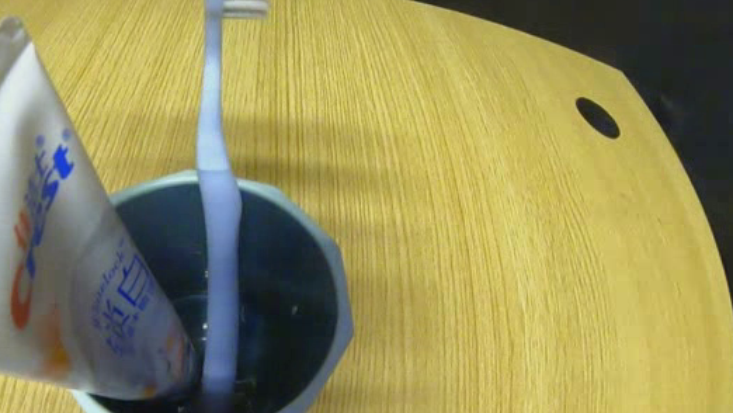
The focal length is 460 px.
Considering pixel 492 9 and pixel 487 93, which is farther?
pixel 492 9

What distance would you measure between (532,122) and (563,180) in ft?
0.189

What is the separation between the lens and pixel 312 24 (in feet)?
1.067

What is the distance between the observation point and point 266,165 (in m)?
0.236

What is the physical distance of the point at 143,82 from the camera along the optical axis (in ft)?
0.808

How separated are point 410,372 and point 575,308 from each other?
4.84 inches

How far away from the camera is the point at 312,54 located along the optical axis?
303 millimetres

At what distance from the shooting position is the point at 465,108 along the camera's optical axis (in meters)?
0.315

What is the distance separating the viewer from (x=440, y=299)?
0.728 ft

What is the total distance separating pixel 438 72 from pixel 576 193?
5.55 inches

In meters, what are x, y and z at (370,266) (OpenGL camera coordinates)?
(0.002, -0.033, -0.220)

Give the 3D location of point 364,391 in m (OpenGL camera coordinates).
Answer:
(0.004, -0.091, -0.185)

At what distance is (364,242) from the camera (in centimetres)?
22.7

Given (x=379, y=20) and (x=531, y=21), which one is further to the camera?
(x=531, y=21)

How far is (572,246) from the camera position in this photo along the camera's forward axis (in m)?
0.274

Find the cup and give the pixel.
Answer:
(289, 308)

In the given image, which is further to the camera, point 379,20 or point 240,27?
point 379,20

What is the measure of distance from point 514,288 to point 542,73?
0.256 metres
